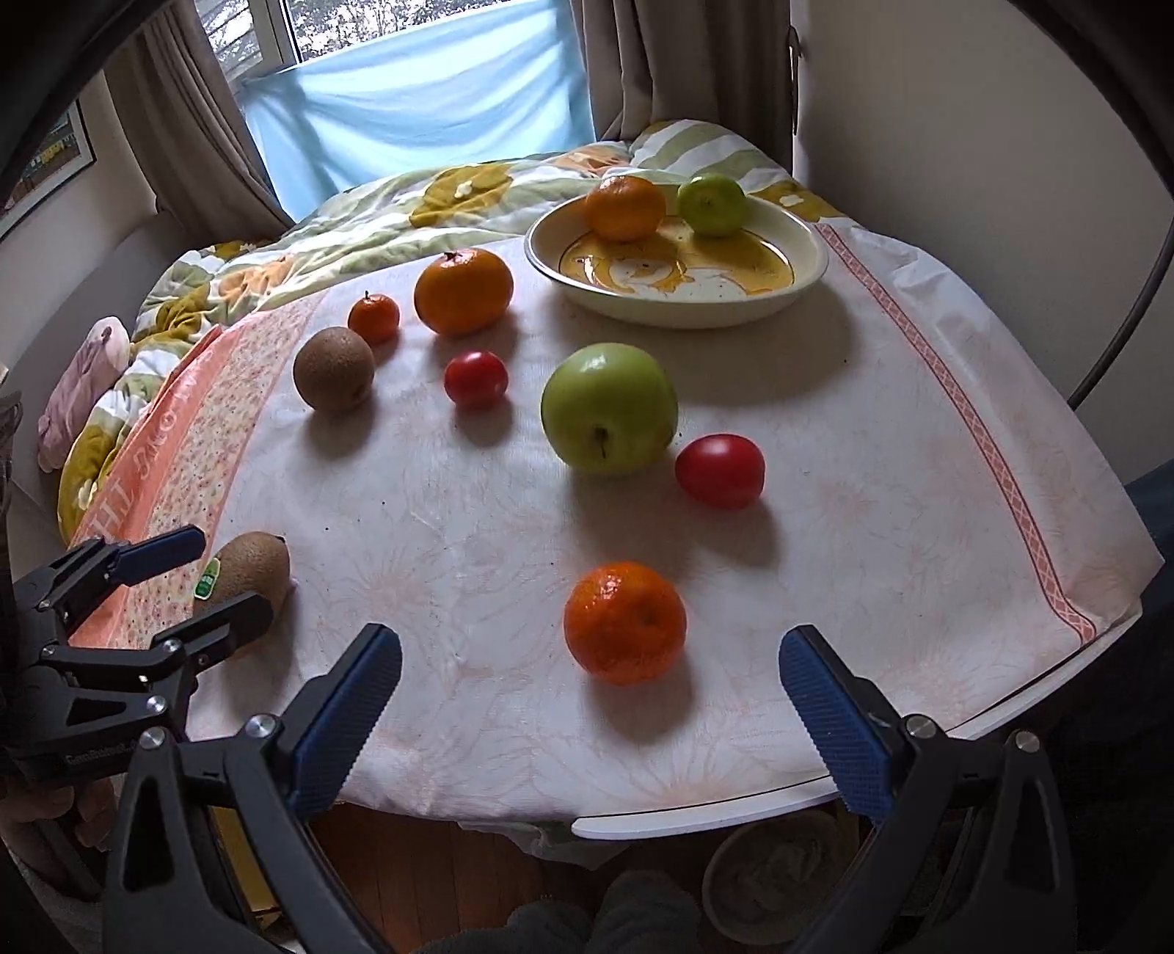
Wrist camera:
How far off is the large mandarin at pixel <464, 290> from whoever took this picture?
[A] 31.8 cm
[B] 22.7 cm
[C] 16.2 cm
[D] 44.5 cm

B

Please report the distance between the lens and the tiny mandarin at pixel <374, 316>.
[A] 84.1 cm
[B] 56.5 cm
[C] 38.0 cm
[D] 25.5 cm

D

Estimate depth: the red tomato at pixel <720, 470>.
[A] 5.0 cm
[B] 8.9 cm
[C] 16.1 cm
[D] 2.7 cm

C

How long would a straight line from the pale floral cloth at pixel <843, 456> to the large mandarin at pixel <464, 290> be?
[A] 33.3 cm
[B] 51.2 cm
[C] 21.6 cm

C

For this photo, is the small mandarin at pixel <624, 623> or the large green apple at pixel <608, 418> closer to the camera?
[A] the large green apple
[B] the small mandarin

B

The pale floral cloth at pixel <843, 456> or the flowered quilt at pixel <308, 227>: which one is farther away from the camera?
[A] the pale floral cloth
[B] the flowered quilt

B

